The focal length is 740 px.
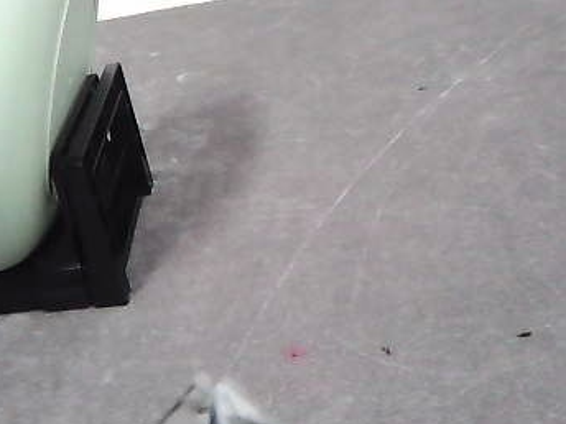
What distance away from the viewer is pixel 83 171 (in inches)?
12.42

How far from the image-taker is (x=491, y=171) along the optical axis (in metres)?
0.41

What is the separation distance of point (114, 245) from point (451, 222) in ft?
0.54

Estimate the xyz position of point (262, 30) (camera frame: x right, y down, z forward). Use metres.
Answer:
(-0.019, -0.159, 0.663)

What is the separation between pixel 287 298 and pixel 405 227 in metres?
0.08

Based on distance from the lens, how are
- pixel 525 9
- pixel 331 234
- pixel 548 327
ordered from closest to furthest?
pixel 548 327
pixel 331 234
pixel 525 9

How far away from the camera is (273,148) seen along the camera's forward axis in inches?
18.48

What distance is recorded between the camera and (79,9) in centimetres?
33.0

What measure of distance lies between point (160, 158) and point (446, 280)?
0.22 meters

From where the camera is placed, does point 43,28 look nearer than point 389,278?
Yes

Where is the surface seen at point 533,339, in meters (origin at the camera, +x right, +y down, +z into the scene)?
(0.098, 0.050, 0.299)

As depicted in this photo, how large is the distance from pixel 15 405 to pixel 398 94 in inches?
12.71

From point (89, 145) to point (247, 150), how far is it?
15.7 cm

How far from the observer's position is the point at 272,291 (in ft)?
1.14

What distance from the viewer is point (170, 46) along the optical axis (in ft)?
2.17

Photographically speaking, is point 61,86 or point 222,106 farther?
point 222,106

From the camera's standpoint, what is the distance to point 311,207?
403 millimetres

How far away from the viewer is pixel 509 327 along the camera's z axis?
30.6 centimetres

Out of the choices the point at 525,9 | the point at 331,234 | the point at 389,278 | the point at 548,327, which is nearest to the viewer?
the point at 548,327

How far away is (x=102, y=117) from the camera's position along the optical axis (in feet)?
1.19

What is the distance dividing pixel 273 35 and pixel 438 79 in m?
0.18

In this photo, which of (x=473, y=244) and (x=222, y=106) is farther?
(x=222, y=106)

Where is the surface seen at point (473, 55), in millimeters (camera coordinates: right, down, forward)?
(132, -110, 547)
